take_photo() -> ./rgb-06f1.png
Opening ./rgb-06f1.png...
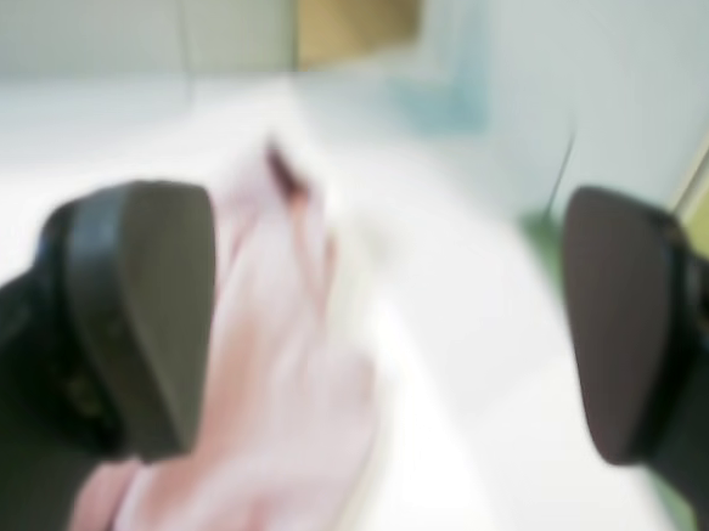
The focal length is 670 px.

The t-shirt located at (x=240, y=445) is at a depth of 0.38 metres.
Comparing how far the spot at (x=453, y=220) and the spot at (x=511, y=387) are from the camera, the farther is the spot at (x=453, y=220).
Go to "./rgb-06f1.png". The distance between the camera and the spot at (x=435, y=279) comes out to 0.48 metres.
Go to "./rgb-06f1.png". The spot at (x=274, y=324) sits 0.44 metres from the camera.
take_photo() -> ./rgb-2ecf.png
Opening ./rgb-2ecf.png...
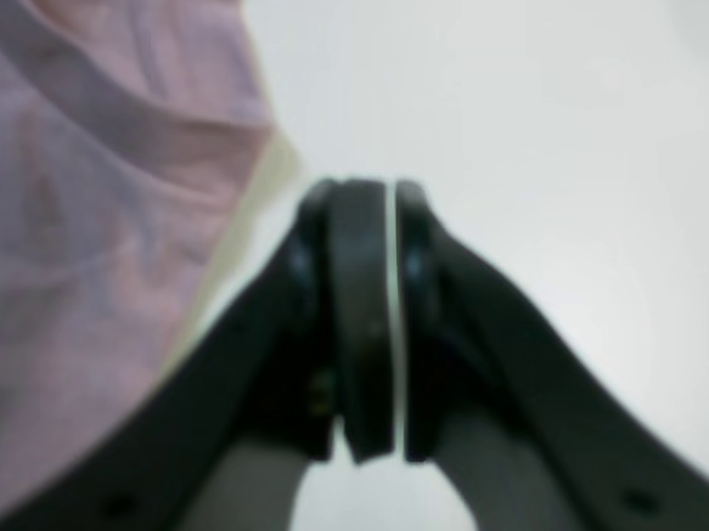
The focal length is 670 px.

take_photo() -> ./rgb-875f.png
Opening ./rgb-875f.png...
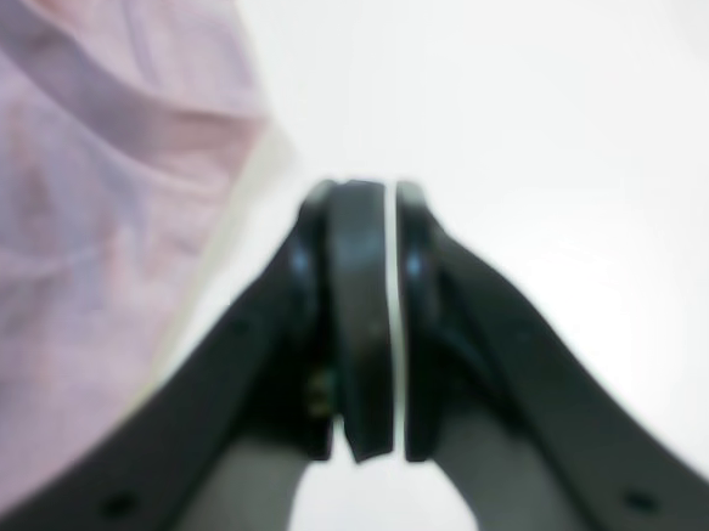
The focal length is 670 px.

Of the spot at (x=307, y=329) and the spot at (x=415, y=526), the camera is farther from the spot at (x=415, y=526).
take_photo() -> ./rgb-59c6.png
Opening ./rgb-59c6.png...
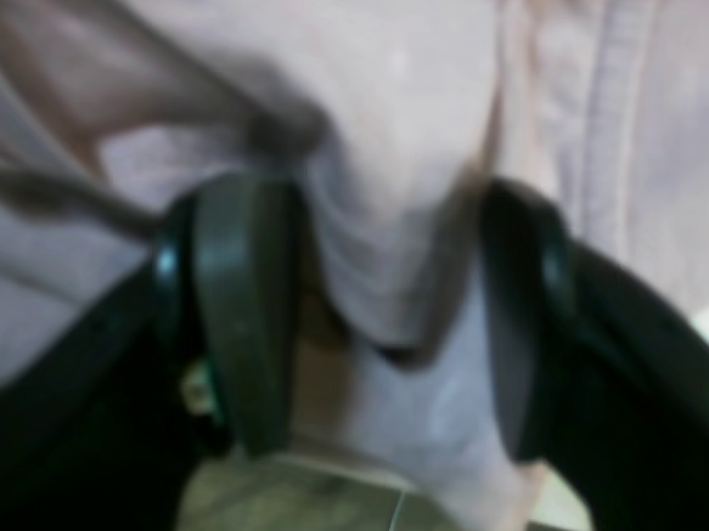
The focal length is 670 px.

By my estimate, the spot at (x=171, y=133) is 0.11 metres from the camera.
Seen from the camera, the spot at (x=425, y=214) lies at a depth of 0.10 metres.
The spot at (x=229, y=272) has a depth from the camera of 0.08 metres.
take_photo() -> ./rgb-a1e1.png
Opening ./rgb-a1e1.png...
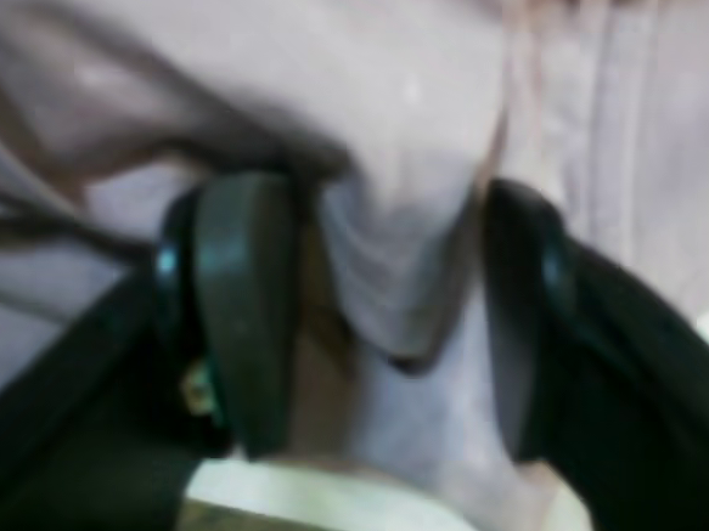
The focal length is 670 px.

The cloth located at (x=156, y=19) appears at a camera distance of 0.09 metres.
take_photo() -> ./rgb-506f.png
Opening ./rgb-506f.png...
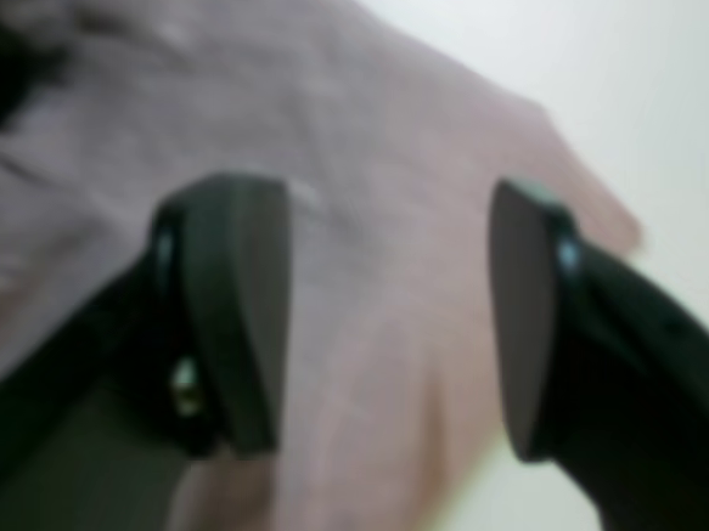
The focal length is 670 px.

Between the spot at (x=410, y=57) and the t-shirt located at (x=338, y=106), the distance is 0.03 metres.
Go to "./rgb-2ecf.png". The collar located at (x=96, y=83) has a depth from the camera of 0.19 metres.
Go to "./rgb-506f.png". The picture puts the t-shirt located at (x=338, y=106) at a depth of 0.20 metres.
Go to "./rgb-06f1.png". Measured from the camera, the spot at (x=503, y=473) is 0.38 metres away.
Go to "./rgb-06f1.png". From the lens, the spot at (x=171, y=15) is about 0.57 metres away.
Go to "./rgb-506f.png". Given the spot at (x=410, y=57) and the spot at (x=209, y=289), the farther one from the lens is the spot at (x=410, y=57).
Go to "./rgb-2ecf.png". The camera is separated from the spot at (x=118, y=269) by 0.19 metres.
